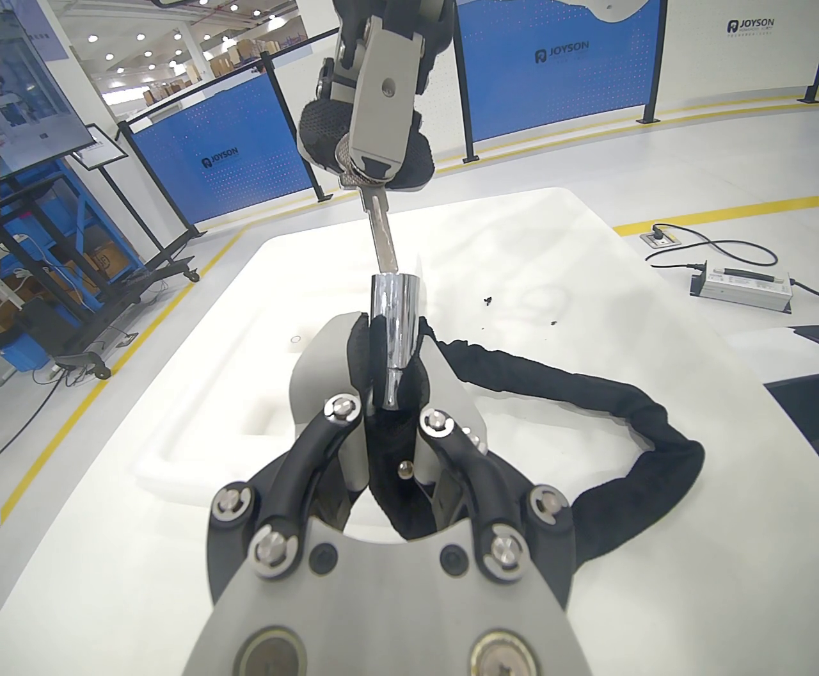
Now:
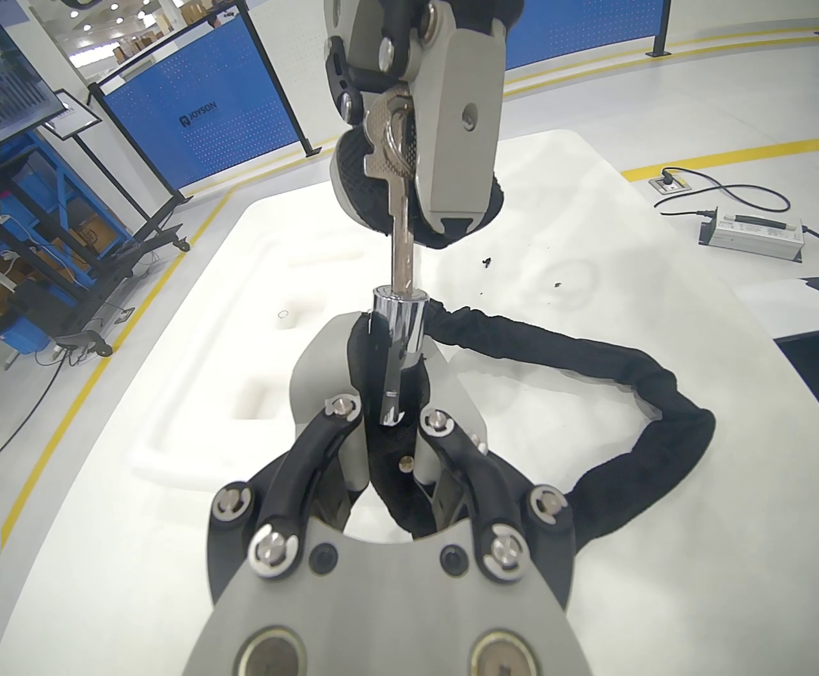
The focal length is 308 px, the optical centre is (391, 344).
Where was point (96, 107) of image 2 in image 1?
[124, 143]
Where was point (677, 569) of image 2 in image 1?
[673, 592]
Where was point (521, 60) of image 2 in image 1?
[519, 126]
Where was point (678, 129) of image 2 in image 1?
[667, 189]
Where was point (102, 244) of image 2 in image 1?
[113, 270]
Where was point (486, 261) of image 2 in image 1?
[487, 300]
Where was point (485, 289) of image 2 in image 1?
[486, 325]
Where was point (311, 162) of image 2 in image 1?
[323, 207]
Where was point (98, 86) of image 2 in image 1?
[127, 124]
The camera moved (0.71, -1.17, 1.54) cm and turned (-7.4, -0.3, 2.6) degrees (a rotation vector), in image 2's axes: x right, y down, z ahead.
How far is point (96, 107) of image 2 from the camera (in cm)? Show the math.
Match in image 1: (124, 143)
Lens distortion: too large to triangulate
Depth ≈ 239.8 cm
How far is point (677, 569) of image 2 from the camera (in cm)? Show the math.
Match in image 1: (673, 592)
Lens distortion: too large to triangulate
Depth ≈ 14.0 cm
